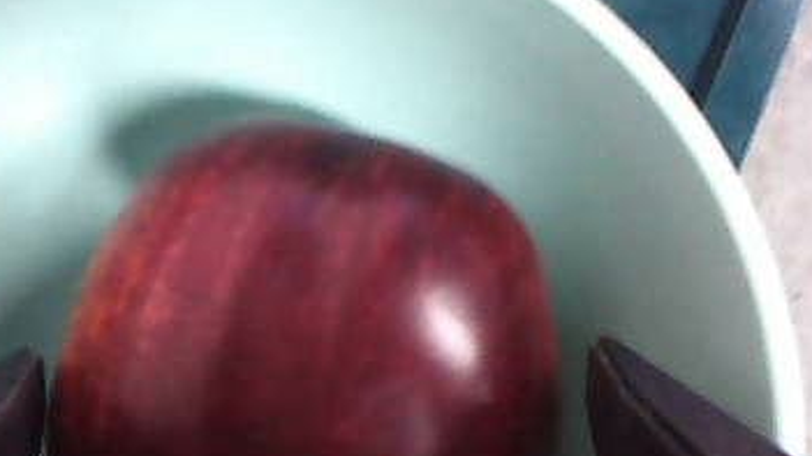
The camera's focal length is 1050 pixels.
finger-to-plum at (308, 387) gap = 0.8 inches
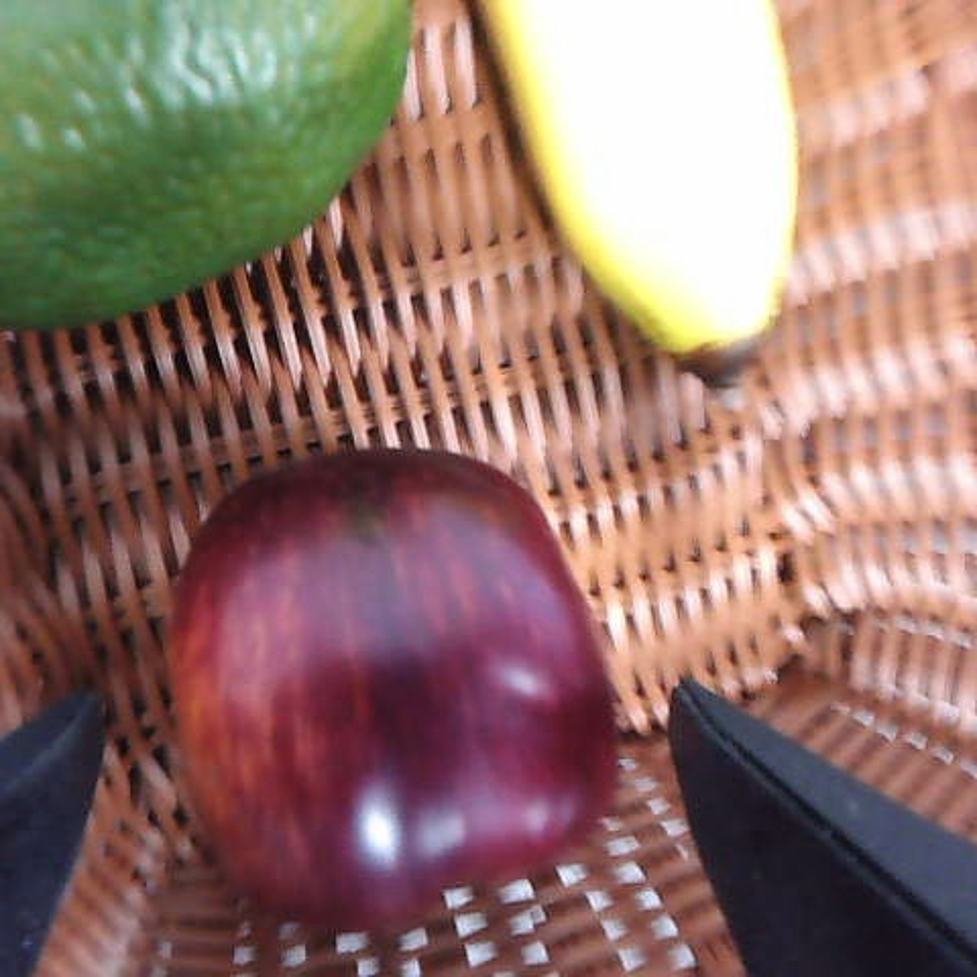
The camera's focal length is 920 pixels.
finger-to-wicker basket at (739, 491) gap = 3.4 inches
